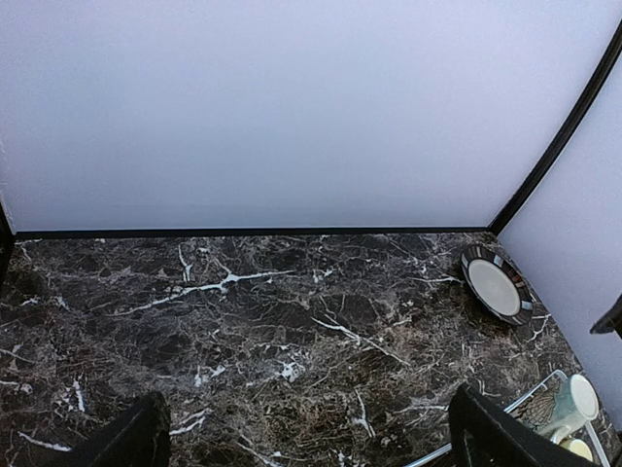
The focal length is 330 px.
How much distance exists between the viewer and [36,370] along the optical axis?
0.940 ft

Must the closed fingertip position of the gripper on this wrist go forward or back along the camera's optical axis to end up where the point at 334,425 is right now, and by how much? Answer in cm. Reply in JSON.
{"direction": "forward", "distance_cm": 27.6}

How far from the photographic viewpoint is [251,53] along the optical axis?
1.217 feet

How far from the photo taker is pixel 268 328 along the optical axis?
1.459 feet

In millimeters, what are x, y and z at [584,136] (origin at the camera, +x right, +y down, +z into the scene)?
(737, -257, 629)

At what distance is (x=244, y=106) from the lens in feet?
1.390

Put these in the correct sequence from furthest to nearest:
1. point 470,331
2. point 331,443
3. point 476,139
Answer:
point 476,139 > point 470,331 > point 331,443

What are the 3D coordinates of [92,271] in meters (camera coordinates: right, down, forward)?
(-0.300, 0.053, 0.409)

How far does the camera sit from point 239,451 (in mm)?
314

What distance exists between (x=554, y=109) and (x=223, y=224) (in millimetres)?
806

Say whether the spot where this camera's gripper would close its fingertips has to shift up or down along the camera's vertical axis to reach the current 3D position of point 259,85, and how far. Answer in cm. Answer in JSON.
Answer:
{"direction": "up", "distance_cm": 25.0}

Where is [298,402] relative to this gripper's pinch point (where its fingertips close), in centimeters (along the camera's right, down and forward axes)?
(-0.8, 15.3, 28.7)

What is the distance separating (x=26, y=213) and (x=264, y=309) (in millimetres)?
416

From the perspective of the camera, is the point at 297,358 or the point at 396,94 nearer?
the point at 297,358

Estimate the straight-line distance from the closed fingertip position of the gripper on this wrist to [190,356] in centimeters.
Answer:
33.4

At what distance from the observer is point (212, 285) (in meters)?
0.465

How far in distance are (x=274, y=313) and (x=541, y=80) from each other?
713 millimetres

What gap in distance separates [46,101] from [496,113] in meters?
0.768

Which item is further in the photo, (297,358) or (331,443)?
(297,358)

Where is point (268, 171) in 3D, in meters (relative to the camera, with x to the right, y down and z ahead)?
(-0.054, -0.099, 0.517)

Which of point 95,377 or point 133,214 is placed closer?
point 95,377

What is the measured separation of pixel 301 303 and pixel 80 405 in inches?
13.29

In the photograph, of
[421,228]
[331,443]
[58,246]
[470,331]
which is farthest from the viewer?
[421,228]

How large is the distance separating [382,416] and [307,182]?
0.384m

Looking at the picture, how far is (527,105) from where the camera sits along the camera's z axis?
580 mm

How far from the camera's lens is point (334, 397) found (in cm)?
39.7

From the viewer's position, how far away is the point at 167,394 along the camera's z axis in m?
0.335
